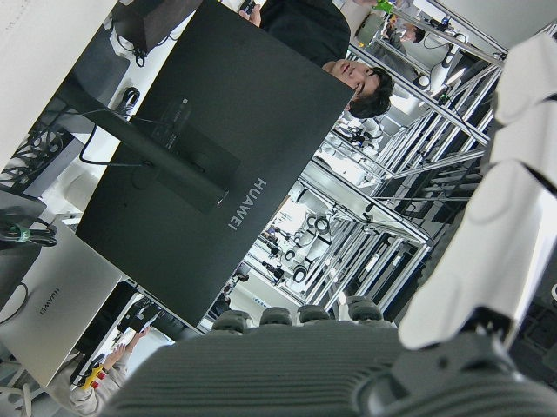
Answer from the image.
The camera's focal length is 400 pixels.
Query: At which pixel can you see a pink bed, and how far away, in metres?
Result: I don't see the pink bed anywhere in the frame.
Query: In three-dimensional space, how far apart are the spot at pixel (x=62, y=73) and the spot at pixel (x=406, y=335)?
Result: 0.60m
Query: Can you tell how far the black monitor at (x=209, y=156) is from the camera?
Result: 0.73m
